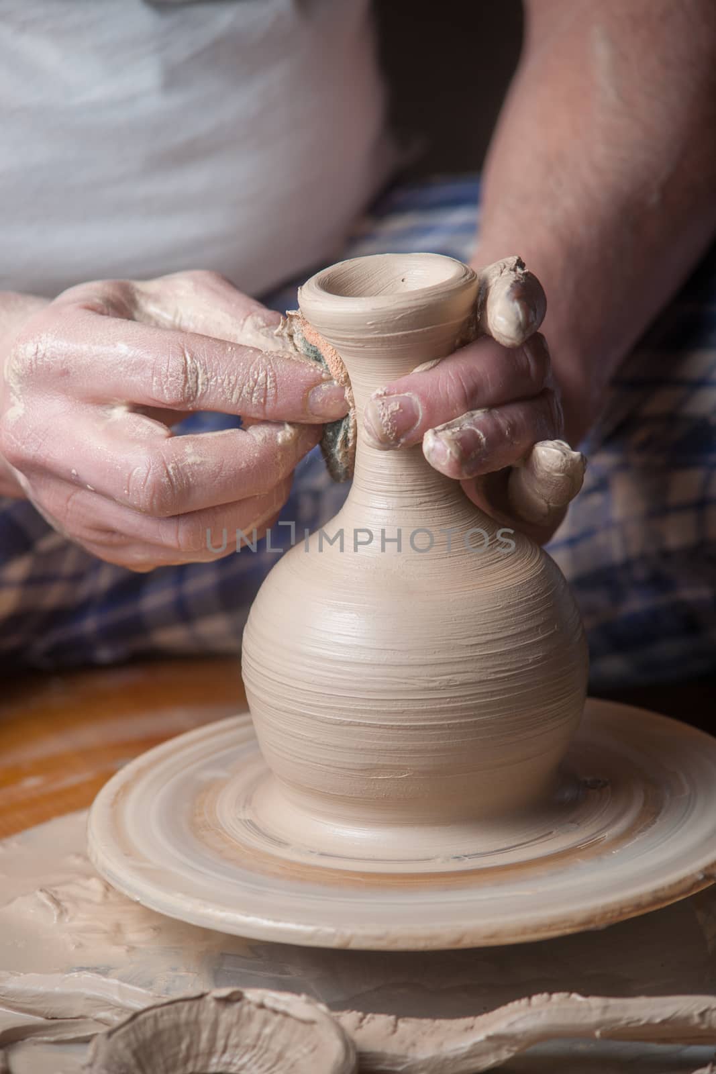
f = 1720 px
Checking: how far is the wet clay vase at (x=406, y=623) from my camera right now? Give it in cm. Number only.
54.7

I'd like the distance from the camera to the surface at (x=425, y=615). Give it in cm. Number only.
54.8

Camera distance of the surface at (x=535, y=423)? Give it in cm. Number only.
56.8

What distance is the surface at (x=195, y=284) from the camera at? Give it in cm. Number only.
61.8

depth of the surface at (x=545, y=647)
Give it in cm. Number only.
55.9

